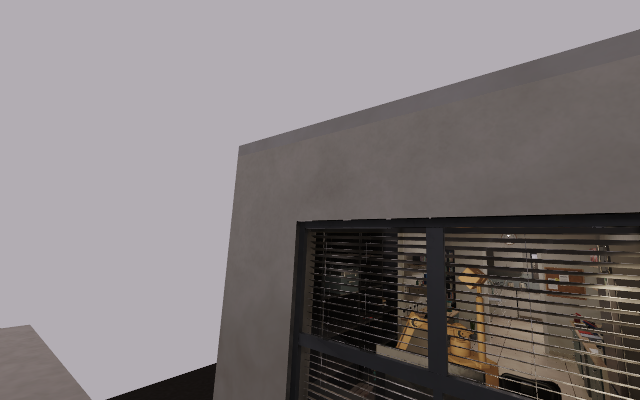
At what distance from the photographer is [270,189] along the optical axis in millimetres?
2072

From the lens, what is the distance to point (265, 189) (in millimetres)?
2107

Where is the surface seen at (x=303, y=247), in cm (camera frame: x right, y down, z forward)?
(-10.9, 31.5, 183.4)

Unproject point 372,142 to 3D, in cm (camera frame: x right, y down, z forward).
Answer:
(30.5, -33.4, 160.7)

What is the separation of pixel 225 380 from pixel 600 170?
2.453m

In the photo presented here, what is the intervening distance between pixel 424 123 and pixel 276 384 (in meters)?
1.784

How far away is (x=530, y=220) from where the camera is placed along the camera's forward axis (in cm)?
113.5

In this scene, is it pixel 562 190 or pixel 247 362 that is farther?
pixel 247 362

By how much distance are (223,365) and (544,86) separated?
2.549 m

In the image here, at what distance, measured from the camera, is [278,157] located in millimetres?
2078

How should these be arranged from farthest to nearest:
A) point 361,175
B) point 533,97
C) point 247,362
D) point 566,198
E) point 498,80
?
point 247,362
point 361,175
point 498,80
point 533,97
point 566,198

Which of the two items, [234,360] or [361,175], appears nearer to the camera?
[361,175]

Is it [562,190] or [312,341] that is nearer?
[562,190]

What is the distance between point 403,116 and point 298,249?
41.38 inches

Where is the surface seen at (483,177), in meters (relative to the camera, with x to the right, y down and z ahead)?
(0.729, -0.100, 1.233)

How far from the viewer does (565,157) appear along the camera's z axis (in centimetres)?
107.4

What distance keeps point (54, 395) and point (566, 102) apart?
5.638m

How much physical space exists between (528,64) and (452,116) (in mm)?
348

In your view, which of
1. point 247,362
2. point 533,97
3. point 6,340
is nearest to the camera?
point 533,97

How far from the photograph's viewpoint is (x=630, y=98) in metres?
0.992

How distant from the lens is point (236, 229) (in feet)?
7.350

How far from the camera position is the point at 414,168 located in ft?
4.692

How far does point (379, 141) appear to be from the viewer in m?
1.580
